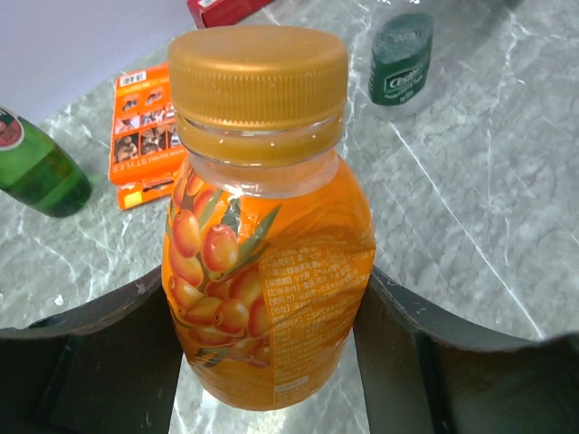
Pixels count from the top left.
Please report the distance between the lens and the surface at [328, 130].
76 mm.
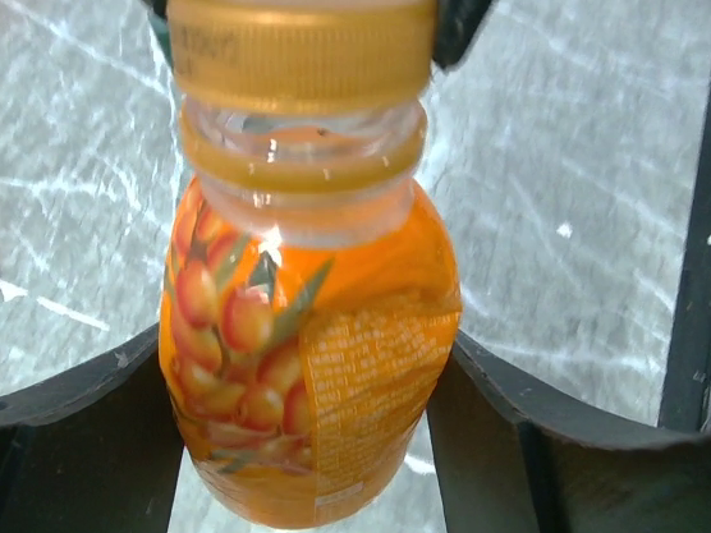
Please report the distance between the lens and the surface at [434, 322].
100 mm.
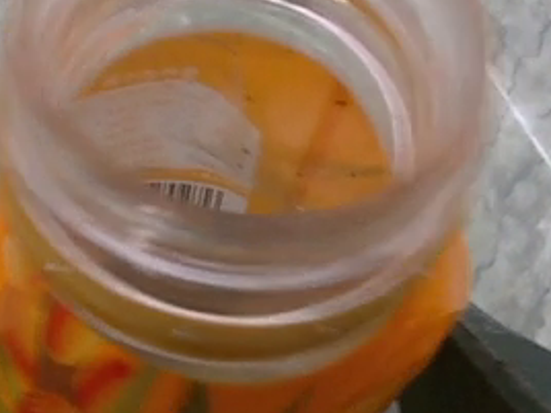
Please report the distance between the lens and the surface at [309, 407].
98 mm.
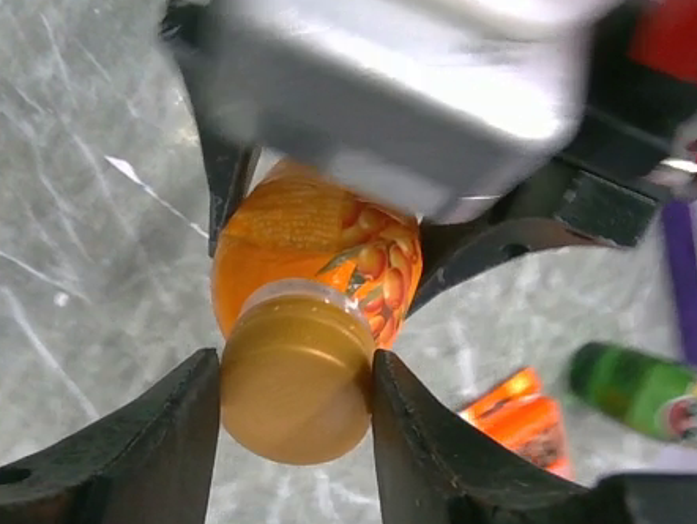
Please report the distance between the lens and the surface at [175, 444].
95 mm.
